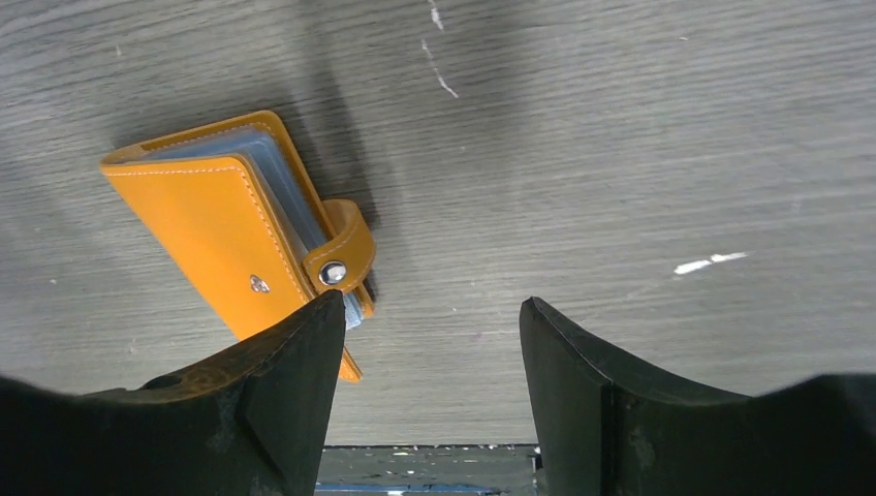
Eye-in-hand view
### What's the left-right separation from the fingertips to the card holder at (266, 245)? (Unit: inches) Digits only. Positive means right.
-2.2

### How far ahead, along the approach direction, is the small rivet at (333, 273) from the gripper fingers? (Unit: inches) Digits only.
0.5

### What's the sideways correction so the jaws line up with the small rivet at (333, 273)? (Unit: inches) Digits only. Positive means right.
-1.4

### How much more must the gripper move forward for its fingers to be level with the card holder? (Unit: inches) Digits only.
0.6

